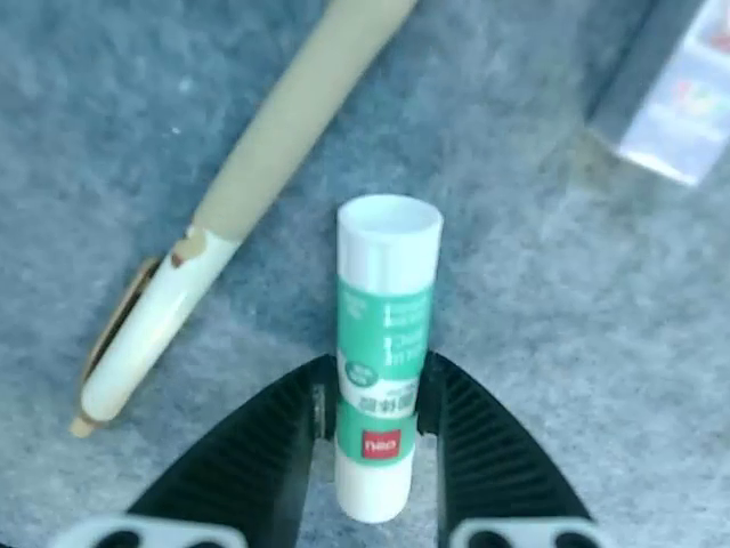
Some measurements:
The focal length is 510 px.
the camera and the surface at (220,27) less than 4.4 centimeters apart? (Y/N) N
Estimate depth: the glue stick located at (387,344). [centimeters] 10.1 centimeters
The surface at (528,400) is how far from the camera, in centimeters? 13.1 centimeters
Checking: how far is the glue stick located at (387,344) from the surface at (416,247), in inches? 0.9 inches
